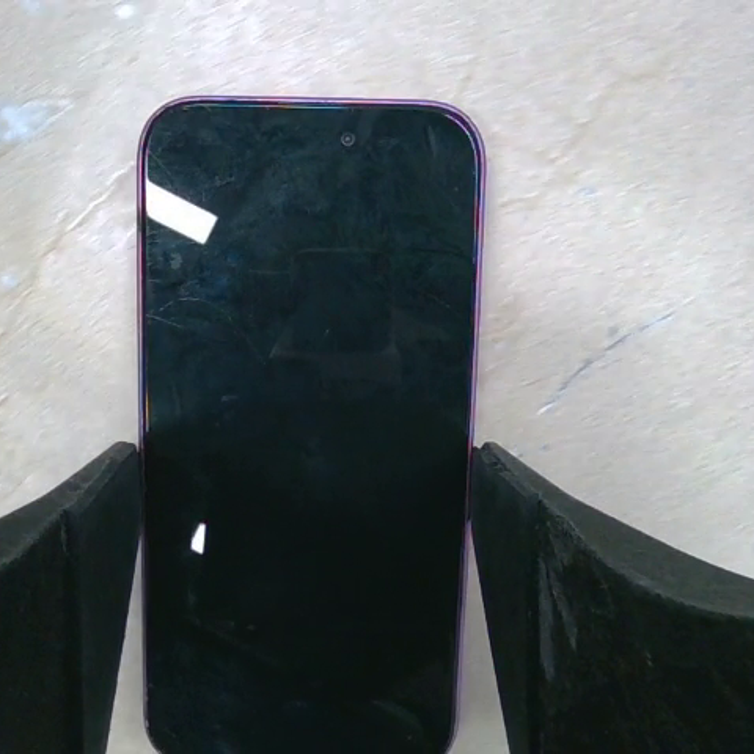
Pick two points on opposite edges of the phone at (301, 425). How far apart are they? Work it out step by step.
Real size ≈ 7.0 cm
Endpoints: (142, 425), (470, 425)
Size in the image = 470 − 142 = 328 px
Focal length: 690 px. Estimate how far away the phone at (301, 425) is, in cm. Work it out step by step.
Distance = focal length × real size ÷ size in the image = 690 × 7.0 ÷ 328 = 14.7 cm
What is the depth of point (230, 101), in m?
0.137
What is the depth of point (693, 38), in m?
0.145
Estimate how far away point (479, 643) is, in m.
0.158
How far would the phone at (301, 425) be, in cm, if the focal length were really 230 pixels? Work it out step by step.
Distance = focal length × real size ÷ size in the image = 230 × 7.0 ÷ 328 = 4.9 cm
